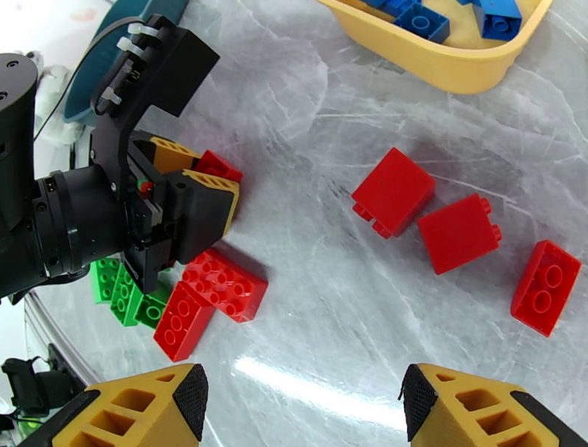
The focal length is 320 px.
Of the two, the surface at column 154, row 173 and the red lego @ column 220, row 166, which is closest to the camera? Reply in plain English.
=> The nearer to the camera, of the surface at column 154, row 173 and the red lego @ column 220, row 166, is the surface at column 154, row 173.
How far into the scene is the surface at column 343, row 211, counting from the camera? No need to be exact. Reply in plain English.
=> From the viewpoint of this photo, the surface at column 343, row 211 is 21 centimetres away.
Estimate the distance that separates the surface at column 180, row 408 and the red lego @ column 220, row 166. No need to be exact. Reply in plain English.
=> The distance separating the surface at column 180, row 408 and the red lego @ column 220, row 166 is roughly 19 centimetres.
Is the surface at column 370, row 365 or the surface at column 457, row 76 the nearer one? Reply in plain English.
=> Between the surface at column 370, row 365 and the surface at column 457, row 76, the one closer to the camera is the surface at column 457, row 76.
